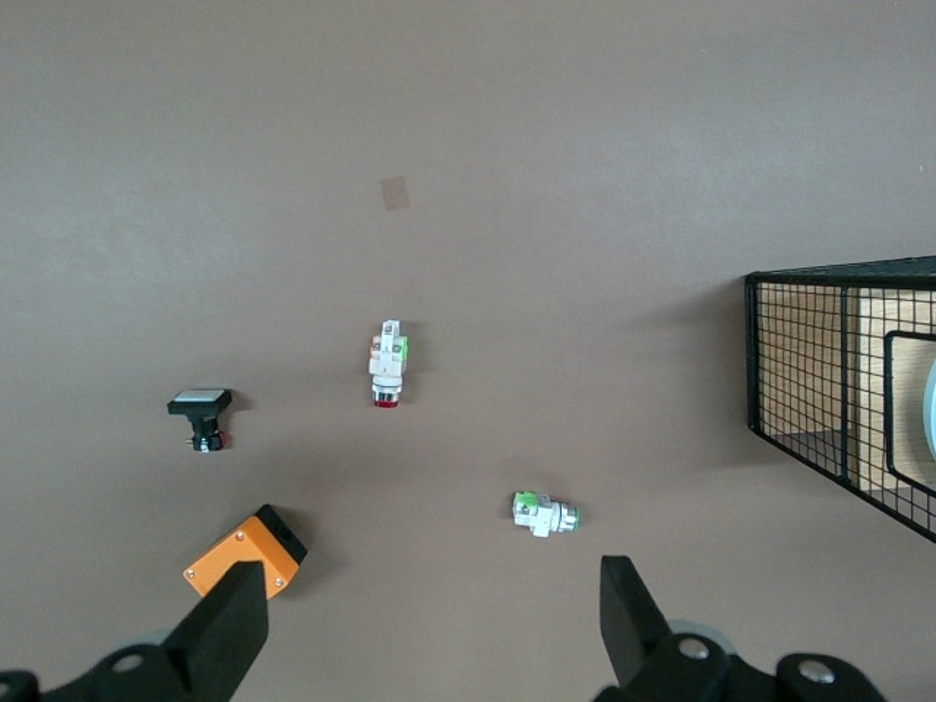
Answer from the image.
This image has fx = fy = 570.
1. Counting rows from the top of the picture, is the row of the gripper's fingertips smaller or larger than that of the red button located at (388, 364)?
larger
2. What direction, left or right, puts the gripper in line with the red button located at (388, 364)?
left
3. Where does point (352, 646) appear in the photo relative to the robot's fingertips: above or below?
below
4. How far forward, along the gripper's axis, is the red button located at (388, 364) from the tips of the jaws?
0.371 metres
